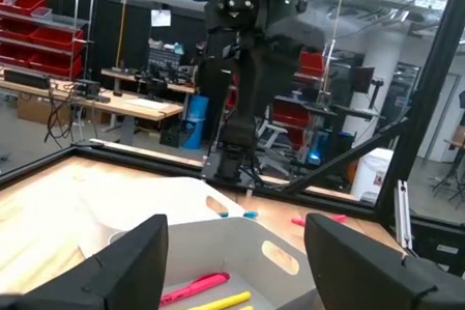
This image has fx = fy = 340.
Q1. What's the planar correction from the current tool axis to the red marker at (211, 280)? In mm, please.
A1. 8 millimetres to the left / 204 millimetres down

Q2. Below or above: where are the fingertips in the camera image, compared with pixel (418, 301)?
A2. above

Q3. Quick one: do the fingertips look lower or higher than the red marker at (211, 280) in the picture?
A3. higher

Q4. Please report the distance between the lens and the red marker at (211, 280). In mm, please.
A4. 405 millimetres

